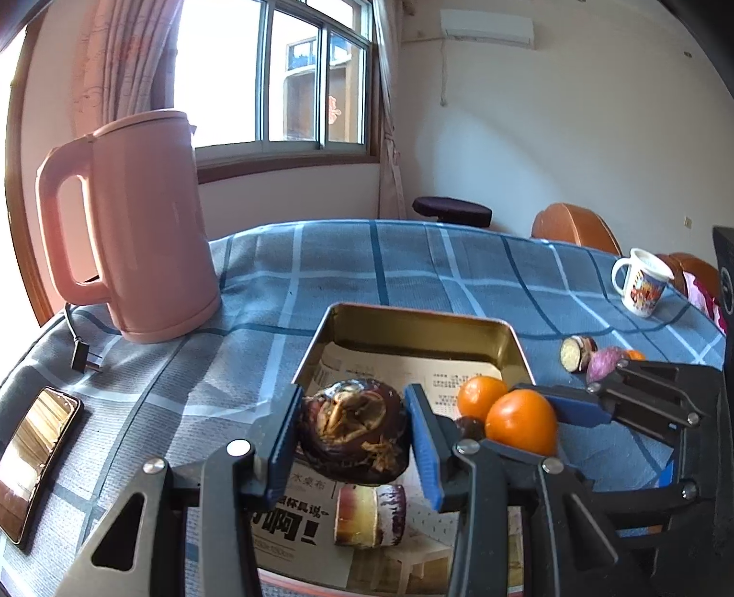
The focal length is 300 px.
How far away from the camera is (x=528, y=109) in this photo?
5.703ft

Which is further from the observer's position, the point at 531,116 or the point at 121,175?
the point at 531,116

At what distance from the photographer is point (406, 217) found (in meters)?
2.417

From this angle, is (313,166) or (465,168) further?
(465,168)

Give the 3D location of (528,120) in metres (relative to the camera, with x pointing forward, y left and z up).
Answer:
(1.787, -1.318, 1.462)

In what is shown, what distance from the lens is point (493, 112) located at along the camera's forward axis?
1.892m

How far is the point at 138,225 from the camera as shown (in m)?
0.203

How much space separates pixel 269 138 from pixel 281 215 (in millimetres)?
410

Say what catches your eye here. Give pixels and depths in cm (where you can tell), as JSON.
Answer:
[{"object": "dark brown shrivelled fruit", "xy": [355, 430], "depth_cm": 9.0}, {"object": "gold tin tray", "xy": [410, 318], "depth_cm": 23.0}, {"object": "blue checked tablecloth", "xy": [410, 268], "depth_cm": 36.3}, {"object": "pink kettle", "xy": [137, 224], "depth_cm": 20.2}, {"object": "phone", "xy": [32, 464]}, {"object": "white mug", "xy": [642, 282]}]

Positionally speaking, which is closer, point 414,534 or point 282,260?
point 414,534

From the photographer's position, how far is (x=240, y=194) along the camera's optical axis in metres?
1.120

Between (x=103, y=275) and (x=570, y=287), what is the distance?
618mm

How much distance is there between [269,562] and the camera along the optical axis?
9.0 cm

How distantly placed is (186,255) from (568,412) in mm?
331

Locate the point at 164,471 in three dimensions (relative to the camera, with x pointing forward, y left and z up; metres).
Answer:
(0.055, 0.055, -0.046)

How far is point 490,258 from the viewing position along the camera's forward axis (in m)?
0.392

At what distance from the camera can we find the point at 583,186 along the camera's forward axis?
179.4 cm

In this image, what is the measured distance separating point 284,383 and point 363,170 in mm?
2088
